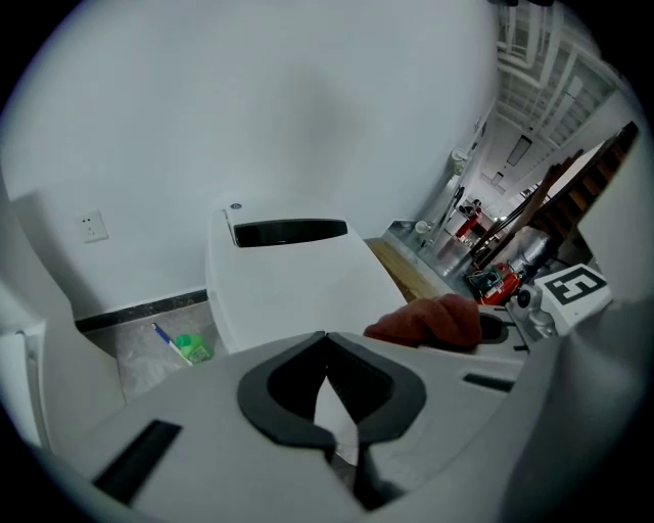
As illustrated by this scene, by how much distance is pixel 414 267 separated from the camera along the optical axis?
1.173m

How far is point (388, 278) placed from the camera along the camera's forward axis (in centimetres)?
40.7

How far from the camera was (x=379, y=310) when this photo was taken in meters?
0.315

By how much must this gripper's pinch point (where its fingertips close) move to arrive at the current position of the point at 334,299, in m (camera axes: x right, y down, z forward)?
(0.007, 0.020, 0.165)

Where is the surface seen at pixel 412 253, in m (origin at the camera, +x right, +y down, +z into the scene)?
(0.725, -0.049, 1.202)

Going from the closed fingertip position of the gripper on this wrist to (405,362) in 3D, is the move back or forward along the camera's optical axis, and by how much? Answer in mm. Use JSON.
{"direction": "back", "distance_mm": 54}

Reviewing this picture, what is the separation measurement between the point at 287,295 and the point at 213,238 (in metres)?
0.157

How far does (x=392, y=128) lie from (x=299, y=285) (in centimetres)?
74.7

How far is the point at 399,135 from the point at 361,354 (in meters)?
0.871

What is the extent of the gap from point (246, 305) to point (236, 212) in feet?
0.582

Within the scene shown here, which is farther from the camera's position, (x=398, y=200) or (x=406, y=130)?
(x=398, y=200)

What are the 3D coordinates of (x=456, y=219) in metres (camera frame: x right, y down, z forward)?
(3.592, -1.124, 3.455)

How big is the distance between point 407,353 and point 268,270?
22.7 cm

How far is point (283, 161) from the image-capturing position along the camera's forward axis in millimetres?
402

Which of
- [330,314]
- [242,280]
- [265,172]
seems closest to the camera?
[242,280]

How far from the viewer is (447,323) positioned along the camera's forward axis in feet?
0.314

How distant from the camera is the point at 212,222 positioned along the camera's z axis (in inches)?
9.31

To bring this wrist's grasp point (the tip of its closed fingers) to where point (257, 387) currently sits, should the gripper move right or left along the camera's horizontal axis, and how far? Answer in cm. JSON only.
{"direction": "left", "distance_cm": 3.3}

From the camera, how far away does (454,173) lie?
1.403 m

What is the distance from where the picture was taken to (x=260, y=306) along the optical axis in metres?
0.203

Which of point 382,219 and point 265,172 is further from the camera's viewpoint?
point 382,219

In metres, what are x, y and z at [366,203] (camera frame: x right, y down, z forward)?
(0.228, -0.319, 0.835)

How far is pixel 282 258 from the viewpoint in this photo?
0.269 metres

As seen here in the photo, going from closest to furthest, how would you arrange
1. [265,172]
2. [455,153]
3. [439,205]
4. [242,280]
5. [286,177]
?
1. [242,280]
2. [265,172]
3. [286,177]
4. [455,153]
5. [439,205]

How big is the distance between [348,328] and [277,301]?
12.8 centimetres

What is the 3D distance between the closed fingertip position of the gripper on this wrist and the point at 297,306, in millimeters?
135
